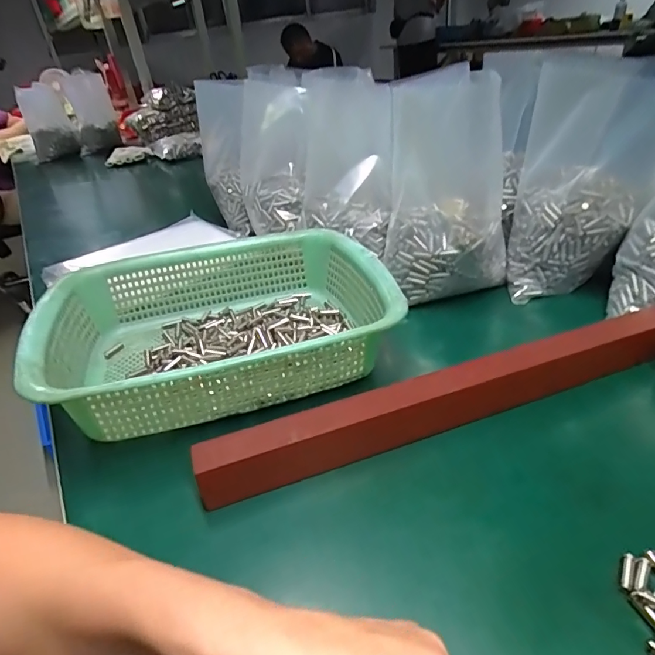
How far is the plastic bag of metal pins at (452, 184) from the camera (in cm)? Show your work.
Opposite edges: (438, 70), (446, 296)
Real size ≈ 24.6 cm
Size in pixels = √((446 - 438)² + (296 - 70)²) = 226 px
Focal length ≈ 460 px
Depth = focal length · real size / size in pixels = 460 · 24.6 / 226 = 50.1 cm
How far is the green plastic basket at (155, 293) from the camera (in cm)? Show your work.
Opposite edges: (14, 378), (402, 290)
Real size ≈ 36.6 cm
Size in pixels = √((402 - 14)² + (378 - 290)²) = 398 px
Depth = focal length · real size / size in pixels = 460 · 36.6 / 398 = 42.3 cm
